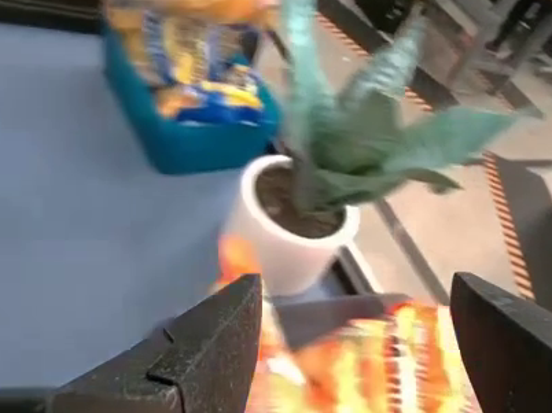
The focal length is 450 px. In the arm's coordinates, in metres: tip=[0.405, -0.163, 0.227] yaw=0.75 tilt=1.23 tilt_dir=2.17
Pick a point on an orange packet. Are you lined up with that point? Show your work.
Orange packet: at (363, 380)
Spot straight below the gripper: below the picture
Offset right in the picture ≈ 0.053 m
Offset up in the picture ≈ 0.042 m
Picture right, in the arm's axes = (cos(yaw), sin(yaw)) = (cos(0.75), sin(0.75)) = (0.732, 0.682)
Picture up, in the arm's axes = (-sin(yaw), cos(yaw)) = (-0.682, 0.732)
Move = offset right · picture right + offset up · picture up = 0.053 · (0.732, 0.682) + 0.042 · (-0.682, 0.732) = (0.010, 0.067) m
Target = tip + move = (0.405, -0.163) + (0.010, 0.067) = (0.415, -0.096) m
Length of the move = √(0.010² + 0.067²) = 0.068 m
Lined up (within 0.02 m)? 0.068 ≥ 0.02, so no
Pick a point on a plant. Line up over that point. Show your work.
Plant: at (363, 129)
Spot straight below the gripper: below the picture
Offset right in the picture ≈ 0.026 m
Offset up in the picture ≈ 0.156 m
Picture right, in the arm's axes = (cos(yaw), sin(yaw)) = (cos(0.75), sin(0.75)) = (0.732, 0.682)
Picture up, in the arm's axes = (-sin(yaw), cos(yaw)) = (-0.682, 0.732)
Move = offset right · picture right + offset up · picture up = 0.026 · (0.732, 0.682) + 0.156 · (-0.682, 0.732) = (-0.087, 0.132) m
Target = tip + move = (0.405, -0.163) + (-0.087, 0.132) = (0.318, -0.031) m
Length of the move = √((-0.087)² + 0.132²) = 0.158 m
Already lined up (within 0.02 m)? 0.158 ≥ 0.02, so no
